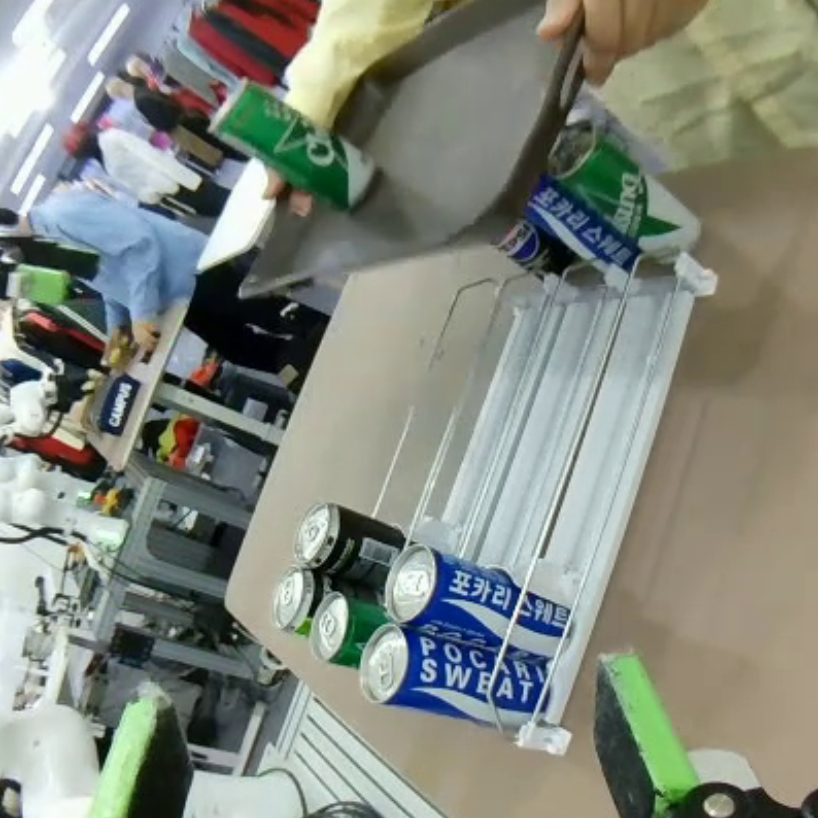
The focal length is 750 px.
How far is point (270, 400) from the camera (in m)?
3.28
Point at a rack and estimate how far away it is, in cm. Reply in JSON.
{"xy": [549, 425], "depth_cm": 63.2}
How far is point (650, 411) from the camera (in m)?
0.55
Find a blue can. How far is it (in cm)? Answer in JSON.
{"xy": [448, 596], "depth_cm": 46.0}
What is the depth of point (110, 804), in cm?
9.9
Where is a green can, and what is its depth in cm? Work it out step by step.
Pixel: (347, 621)
Opposite edges: (338, 665), (356, 599)
Apparent span = sqrt((356 - 338)**2 + (665 - 599)**2) = 68 px
Real span ~ 4.9 cm
Depth = focal length * real span / apparent span = 750 * 4.9 / 68 = 54.0 cm
